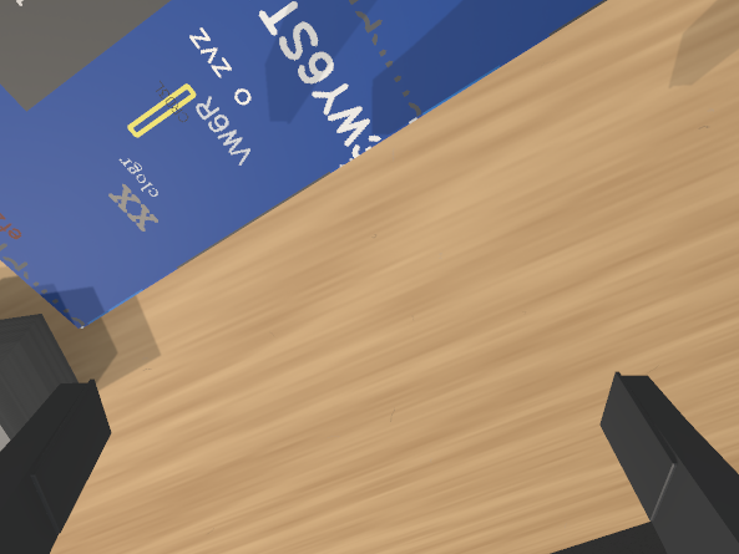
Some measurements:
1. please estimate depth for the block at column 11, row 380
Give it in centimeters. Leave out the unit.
18.4
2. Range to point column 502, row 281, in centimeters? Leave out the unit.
20.9
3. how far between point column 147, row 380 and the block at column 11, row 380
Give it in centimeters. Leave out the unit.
5.0
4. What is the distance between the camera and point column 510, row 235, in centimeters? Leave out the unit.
19.9
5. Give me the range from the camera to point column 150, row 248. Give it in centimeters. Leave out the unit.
18.3
